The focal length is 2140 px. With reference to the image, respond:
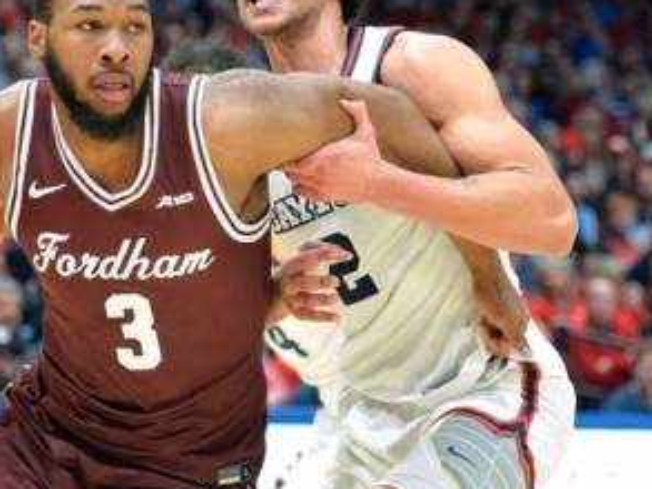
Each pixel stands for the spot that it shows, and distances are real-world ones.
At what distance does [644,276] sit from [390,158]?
928cm

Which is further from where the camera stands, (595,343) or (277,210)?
(595,343)

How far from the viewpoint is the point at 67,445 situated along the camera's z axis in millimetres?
4084

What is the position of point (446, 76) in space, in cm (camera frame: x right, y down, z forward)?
(24, -33, 427)

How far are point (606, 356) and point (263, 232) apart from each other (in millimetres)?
7483

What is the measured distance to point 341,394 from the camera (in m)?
4.69

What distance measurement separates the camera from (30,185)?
401 centimetres

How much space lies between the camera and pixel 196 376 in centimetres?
404

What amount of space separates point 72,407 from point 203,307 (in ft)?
1.12

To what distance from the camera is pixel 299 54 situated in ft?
15.0

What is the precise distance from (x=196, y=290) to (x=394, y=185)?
1.37 feet

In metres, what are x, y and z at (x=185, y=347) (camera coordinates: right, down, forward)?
(-0.26, 0.19, 4.01)

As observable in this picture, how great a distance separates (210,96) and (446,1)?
51.0 ft

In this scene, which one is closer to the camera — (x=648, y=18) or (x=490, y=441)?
(x=490, y=441)

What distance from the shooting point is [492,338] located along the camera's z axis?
14.6 ft

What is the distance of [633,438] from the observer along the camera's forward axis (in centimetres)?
948

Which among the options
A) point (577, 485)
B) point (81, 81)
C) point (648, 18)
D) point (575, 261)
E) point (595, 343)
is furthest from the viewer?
point (648, 18)

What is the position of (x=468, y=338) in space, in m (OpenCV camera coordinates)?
(0.30, 0.20, 4.54)

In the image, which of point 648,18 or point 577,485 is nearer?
point 577,485

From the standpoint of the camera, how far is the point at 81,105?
12.9 ft

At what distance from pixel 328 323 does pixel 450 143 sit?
436 millimetres

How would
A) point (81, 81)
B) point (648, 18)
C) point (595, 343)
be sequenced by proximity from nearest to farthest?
1. point (81, 81)
2. point (595, 343)
3. point (648, 18)

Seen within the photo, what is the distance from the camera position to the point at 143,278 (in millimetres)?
3941
